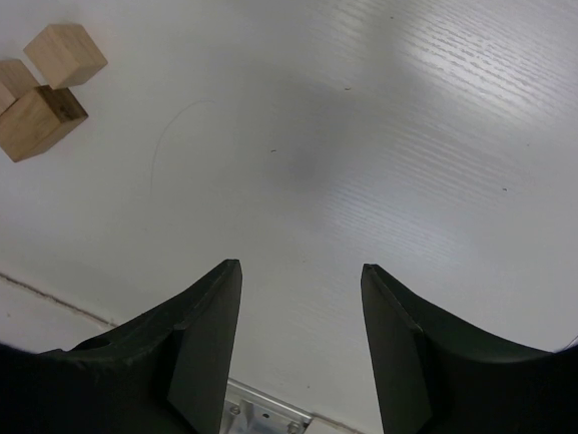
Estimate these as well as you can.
Which is more close to camera, pixel column 390, row 104 or pixel column 161, row 168?
Pixel column 390, row 104

I need to know: is pixel column 80, row 406 over 0.02 m from the camera?
Yes

For this image, determine the depth of pixel column 337, row 106. Answer in metres.
0.262 m

Say the depth of pixel column 443, row 155. Answer in metres.
0.260 m

